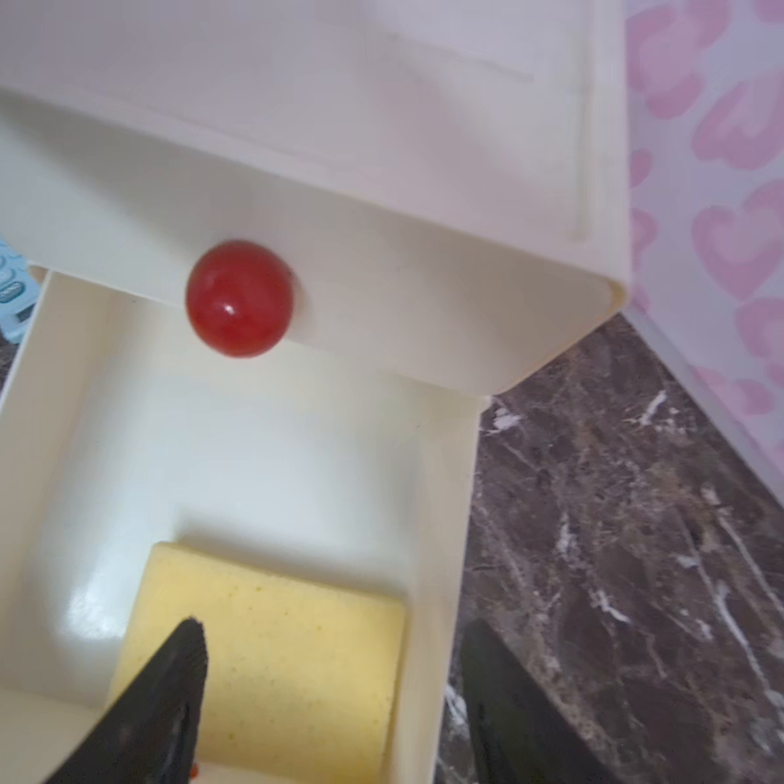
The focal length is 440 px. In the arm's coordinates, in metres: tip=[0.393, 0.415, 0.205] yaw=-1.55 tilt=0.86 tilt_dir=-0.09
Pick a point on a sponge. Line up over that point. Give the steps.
Sponge: at (286, 652)
Spot straight below the gripper: (299, 615)
Gap right in the picture ≈ -0.005 m
Gap up in the picture ≈ -0.014 m
Picture right, in the arm's axes = (cos(yaw), sin(yaw)) = (cos(-1.55), sin(-1.55)) = (0.021, -1.000)
Picture up, in the arm's axes = (-sin(yaw), cos(yaw)) = (1.000, 0.021)
Move = gap right × picture right + gap up × picture up = -0.005 × (0.021, -1.000) + (-0.014) × (1.000, 0.021) = (-0.014, 0.005) m
Goal = tip + move = (0.393, 0.415) + (-0.014, 0.005) = (0.379, 0.420) m
Length of the move = √((-0.014)² + 0.005²) = 0.015 m
Lined up before the move (within 0.02 m)? 0.015 < 0.02, so yes
